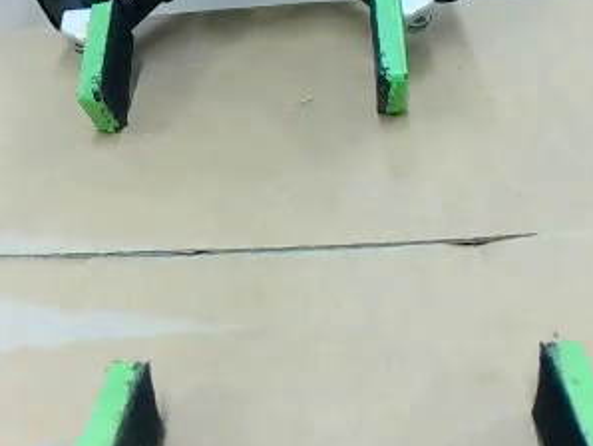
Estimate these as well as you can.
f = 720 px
Which object lies further away from the lens, point (398, 427) or point (126, 94)? Format: JSON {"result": "point (126, 94)"}
Which object lies further away from the lens, point (184, 357) or point (474, 14)? Format: JSON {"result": "point (474, 14)"}
Which object lies further away from the lens, point (295, 255) or point (209, 30)? Format: JSON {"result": "point (209, 30)"}
I want to know how far point (357, 82) is from the camera. (in centimeters) No need to be exact. Format: JSON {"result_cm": 24}
Taking depth into account, what's the distance between point (184, 357) and point (209, 30) in centimeters? No need to be exact. Format: JSON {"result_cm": 14}
